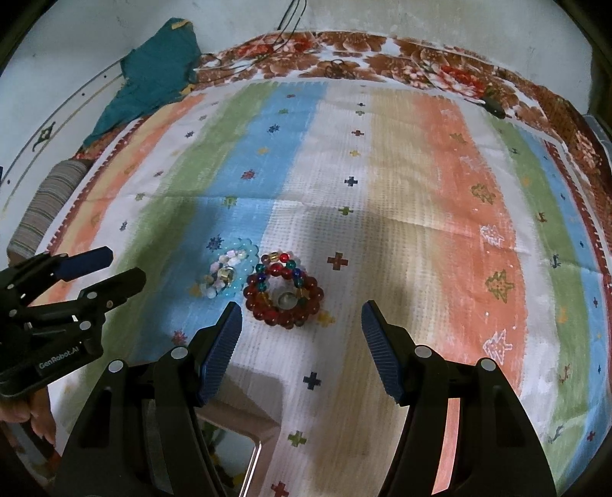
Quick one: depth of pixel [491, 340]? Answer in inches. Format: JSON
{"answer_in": 6.6}
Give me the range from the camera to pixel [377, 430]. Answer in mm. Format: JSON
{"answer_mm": 147}
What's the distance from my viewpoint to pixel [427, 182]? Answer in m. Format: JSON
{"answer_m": 0.268}
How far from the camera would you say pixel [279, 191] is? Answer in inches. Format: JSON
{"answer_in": 11.2}
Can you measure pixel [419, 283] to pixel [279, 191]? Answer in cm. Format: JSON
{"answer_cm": 19.3}
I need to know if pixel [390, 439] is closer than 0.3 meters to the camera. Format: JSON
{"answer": true}
